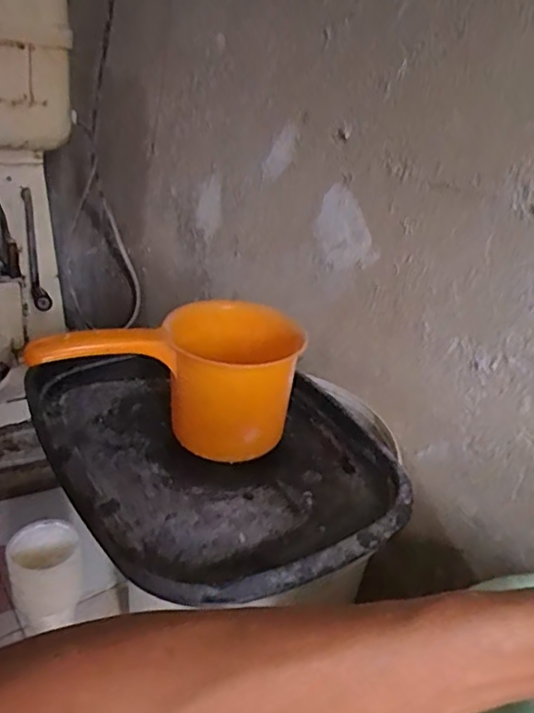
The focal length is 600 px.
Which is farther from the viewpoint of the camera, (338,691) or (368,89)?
(368,89)

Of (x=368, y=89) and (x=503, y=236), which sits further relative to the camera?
(x=368, y=89)

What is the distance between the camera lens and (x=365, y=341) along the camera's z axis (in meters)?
0.73

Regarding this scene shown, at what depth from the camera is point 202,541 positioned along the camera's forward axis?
1.677 ft

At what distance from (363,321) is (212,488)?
28.8 centimetres

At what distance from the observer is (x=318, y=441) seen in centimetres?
65.0

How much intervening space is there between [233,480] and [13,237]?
0.73 meters

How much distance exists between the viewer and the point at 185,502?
0.55 metres

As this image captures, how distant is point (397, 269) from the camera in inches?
26.48

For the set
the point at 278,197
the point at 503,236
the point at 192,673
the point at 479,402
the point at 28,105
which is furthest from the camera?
the point at 28,105

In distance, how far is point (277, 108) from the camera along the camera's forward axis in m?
0.78

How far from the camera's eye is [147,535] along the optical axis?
51.7 cm

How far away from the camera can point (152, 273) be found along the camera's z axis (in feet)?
3.85

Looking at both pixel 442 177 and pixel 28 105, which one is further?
pixel 28 105

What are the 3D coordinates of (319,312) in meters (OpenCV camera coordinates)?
(0.068, -0.058, 0.785)

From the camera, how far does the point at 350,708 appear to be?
220 millimetres

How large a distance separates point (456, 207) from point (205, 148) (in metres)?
0.47

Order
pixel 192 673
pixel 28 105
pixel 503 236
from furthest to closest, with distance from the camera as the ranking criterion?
pixel 28 105 → pixel 503 236 → pixel 192 673

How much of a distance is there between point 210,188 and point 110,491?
549 mm

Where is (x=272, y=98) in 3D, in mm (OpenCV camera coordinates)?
(7, -342, 802)

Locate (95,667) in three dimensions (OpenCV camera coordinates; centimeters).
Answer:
(-6.1, 11.1, 21.4)

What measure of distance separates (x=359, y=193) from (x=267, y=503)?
368 mm

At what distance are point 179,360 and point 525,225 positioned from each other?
0.34 meters
